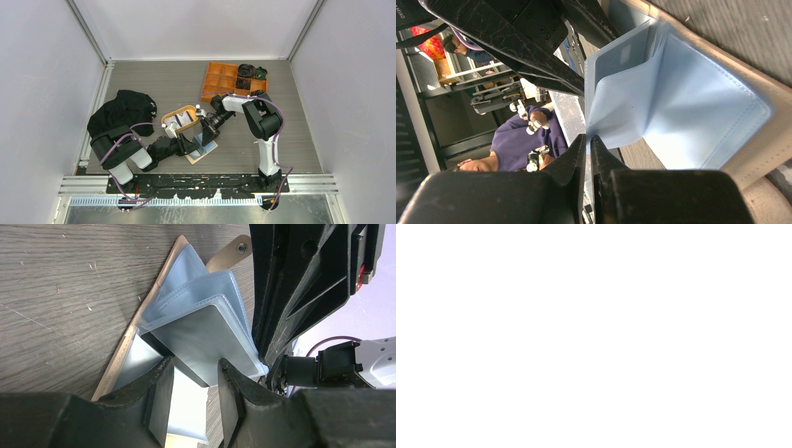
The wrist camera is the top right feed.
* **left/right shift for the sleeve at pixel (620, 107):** right: 0.021 m
